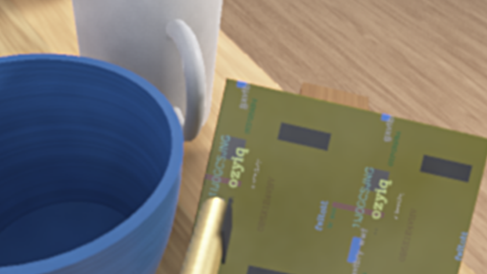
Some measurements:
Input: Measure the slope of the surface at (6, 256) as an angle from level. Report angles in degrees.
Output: Approximately 0 deg
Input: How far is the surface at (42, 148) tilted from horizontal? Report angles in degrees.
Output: Approximately 81 deg
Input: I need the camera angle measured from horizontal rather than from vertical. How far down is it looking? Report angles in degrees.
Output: Approximately 45 deg
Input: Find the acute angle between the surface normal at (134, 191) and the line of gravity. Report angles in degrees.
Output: Approximately 78 deg
